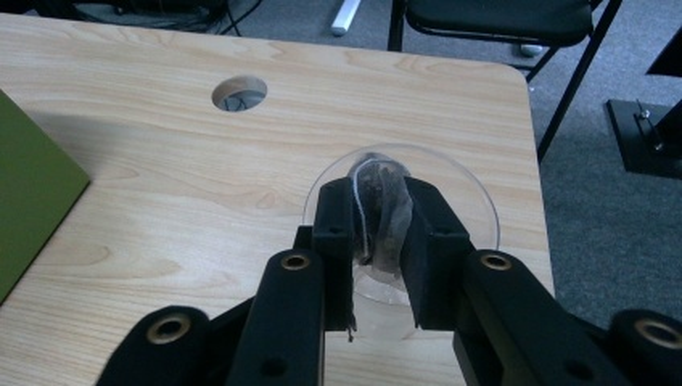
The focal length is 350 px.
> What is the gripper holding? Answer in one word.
Teabag
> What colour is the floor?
Bluish grey
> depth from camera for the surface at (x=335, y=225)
The surface at (x=335, y=225) sits about 8.0 centimetres away.
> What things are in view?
A wooden table with a round hole, a clear round container, a tea bag in a black gripper, a green object at the left edge, and part of a black chair on a carpeted floor.
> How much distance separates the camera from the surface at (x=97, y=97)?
Close to 31.8 centimetres.
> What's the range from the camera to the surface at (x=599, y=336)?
Depth: 6.1 centimetres.
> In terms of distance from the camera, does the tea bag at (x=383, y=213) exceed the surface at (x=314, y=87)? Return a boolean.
false
